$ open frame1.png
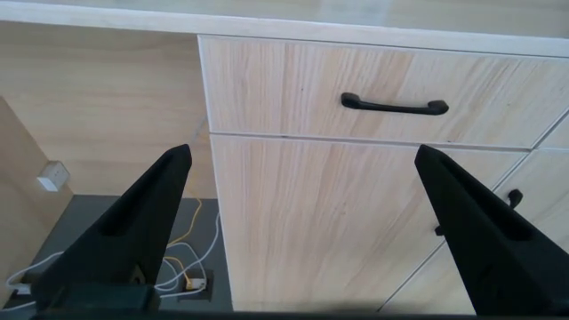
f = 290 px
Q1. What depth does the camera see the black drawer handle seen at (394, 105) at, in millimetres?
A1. The camera's distance to the black drawer handle seen at (394, 105) comes out to 342mm.

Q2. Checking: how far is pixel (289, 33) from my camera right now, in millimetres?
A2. From the viewpoint of this photo, pixel (289, 33) is 282mm away.

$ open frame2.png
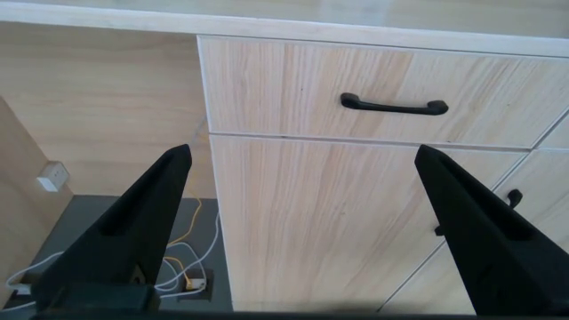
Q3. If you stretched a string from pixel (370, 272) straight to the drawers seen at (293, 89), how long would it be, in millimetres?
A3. The distance of pixel (370, 272) from the drawers seen at (293, 89) is about 520mm.

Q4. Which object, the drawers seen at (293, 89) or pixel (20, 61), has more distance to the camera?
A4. Of the drawers seen at (293, 89) and pixel (20, 61), the one sitting further away is pixel (20, 61).

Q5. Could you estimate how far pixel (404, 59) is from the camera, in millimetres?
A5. Along the camera's viewing axis, pixel (404, 59) is 302mm out.

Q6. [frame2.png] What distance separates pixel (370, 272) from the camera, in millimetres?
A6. The scene depth at pixel (370, 272) is 687mm.

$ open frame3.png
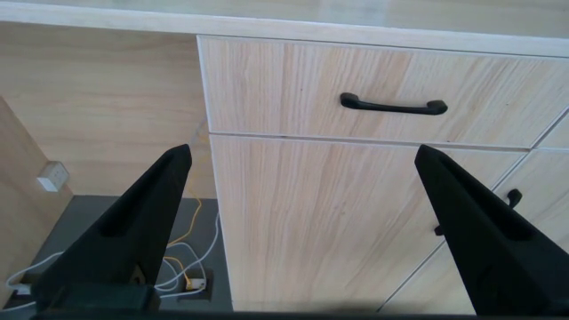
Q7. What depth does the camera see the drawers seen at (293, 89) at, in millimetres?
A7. The drawers seen at (293, 89) lie at roughly 326mm from the camera.

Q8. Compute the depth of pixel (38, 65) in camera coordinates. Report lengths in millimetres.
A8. The z-distance from the camera to pixel (38, 65) is 884mm.

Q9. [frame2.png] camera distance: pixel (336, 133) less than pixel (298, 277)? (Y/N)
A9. Y

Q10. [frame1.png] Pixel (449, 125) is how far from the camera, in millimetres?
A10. Relative to the camera, pixel (449, 125) sits at a depth of 366mm.

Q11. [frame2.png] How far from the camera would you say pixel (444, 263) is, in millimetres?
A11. Pixel (444, 263) sits 646mm from the camera.

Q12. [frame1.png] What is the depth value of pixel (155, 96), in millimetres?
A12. Judging by eye, pixel (155, 96) is 956mm from the camera.

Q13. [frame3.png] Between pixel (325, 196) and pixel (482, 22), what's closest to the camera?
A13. Of pixel (325, 196) and pixel (482, 22), the one in front from the camera's view is pixel (482, 22).

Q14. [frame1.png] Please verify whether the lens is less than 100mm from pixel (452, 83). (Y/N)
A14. N

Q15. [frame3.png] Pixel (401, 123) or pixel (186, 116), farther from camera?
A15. Comparing how far pixel (401, 123) and pixel (186, 116) are from the camera, the farther is pixel (186, 116).

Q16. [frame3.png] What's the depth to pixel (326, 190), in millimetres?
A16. From where the picture was taken, pixel (326, 190) is about 460mm away.

